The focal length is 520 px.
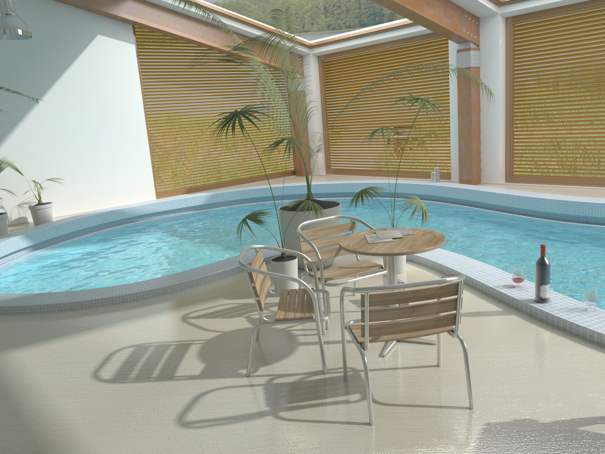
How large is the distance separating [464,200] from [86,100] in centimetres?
752

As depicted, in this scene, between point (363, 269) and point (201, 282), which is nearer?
point (363, 269)

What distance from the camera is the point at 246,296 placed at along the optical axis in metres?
4.79

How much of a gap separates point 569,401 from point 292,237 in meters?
3.08

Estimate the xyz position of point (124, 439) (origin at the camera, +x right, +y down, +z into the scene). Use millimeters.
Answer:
(-925, 1106, 2729)

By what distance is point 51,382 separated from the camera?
135 inches

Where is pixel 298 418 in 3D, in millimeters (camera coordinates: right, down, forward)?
(-24, 1021, 2790)

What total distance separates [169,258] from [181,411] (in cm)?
471

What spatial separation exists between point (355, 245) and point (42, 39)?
891cm

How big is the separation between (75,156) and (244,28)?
464 cm

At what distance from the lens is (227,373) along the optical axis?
335 centimetres

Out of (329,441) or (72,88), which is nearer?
(329,441)

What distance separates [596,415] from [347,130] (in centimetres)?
1122

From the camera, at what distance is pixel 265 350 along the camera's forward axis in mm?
3646

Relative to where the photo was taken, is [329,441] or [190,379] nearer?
[329,441]

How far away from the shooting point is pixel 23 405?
3.16m

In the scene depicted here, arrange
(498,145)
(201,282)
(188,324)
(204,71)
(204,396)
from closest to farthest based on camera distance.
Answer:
1. (204,396)
2. (188,324)
3. (201,282)
4. (498,145)
5. (204,71)

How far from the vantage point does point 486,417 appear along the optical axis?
2.67 m

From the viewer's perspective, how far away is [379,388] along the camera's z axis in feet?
9.95

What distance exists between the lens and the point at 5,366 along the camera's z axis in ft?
12.2

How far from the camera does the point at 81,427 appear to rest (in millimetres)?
2877

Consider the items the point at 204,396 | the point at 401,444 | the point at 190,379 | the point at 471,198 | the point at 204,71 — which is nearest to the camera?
the point at 401,444

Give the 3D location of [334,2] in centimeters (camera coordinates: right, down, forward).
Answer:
(107, -761, 1779)
